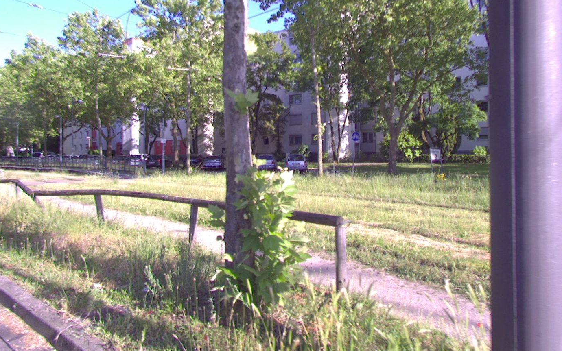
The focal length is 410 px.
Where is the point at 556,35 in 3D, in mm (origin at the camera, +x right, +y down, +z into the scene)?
(1177, -577, 1646)

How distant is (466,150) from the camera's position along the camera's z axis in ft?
140

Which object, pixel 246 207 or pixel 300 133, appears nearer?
pixel 246 207

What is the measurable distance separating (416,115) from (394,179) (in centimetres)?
3247

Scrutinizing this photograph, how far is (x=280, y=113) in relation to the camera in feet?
166

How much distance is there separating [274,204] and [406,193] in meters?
4.22

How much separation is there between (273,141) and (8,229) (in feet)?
157

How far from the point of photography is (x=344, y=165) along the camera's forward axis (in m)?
40.2

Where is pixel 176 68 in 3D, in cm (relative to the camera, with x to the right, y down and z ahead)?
(-981, -981, 3818)

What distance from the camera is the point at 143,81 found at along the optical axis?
34.6 m

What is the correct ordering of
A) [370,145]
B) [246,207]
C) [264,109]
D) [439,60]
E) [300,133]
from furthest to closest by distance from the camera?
[264,109] > [300,133] > [370,145] > [439,60] > [246,207]

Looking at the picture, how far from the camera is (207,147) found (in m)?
61.3

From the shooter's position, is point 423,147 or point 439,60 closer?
point 439,60

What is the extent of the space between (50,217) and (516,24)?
9086 millimetres

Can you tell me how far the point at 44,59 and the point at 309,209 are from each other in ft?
127

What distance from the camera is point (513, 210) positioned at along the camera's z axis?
30.8 ft

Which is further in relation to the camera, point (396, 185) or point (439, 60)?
point (439, 60)

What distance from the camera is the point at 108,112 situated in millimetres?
45944

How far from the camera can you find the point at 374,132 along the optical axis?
164 feet

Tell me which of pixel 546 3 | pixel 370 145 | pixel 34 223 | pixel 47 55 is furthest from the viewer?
pixel 370 145

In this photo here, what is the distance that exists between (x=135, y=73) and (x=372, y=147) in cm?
2784

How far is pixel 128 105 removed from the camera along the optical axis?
4311 cm

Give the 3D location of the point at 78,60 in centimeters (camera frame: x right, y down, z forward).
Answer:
(-1645, -912, 3337)
